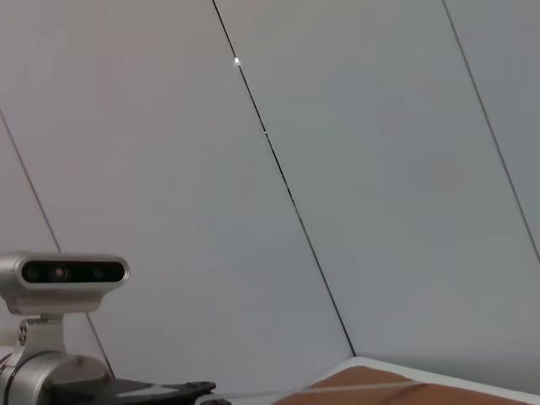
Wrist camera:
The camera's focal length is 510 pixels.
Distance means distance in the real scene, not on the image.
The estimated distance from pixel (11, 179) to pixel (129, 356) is 35.9 cm.
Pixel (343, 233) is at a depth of 79.8 cm.
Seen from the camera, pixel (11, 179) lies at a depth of 86.4 cm.
